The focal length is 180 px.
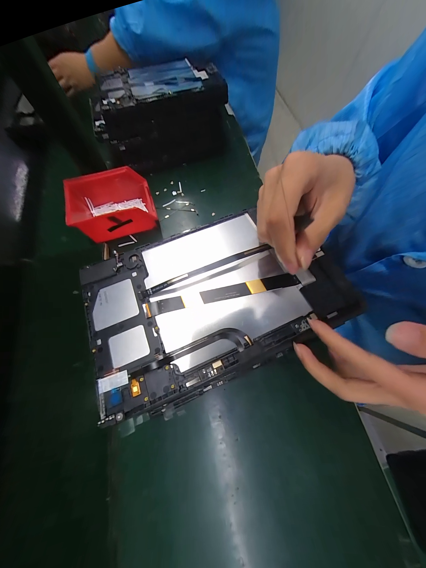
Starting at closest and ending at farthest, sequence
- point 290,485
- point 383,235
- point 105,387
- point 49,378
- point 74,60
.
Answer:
point 105,387
point 383,235
point 290,485
point 49,378
point 74,60

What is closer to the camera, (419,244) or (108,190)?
(419,244)

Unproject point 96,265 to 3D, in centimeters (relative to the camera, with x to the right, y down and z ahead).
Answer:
(-12.2, -1.9, 19.3)

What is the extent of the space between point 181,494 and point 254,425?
0.421ft

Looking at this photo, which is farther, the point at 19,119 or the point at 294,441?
the point at 19,119

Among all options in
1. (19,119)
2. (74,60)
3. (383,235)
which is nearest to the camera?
(383,235)

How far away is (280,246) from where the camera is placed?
0.129 m

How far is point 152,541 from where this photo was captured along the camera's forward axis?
0.222 meters

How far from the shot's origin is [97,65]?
0.503 metres

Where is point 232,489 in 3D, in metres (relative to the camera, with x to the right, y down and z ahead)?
(0.026, 0.272, 0.242)

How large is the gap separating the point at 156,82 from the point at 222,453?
0.684 meters

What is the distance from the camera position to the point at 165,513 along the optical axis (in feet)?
0.770

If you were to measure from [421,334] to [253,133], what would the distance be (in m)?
0.814

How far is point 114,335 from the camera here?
0.540ft

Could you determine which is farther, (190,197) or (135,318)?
(190,197)

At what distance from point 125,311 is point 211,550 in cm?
30.9

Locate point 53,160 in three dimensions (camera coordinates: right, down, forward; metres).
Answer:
(-0.350, -0.272, 0.403)

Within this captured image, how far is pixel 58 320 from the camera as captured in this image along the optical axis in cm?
38.2

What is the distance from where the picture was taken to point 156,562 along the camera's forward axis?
21.4 centimetres

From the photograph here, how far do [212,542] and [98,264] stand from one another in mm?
357

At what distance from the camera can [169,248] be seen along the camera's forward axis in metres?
0.211

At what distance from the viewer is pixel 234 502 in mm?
237

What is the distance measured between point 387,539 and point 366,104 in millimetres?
556
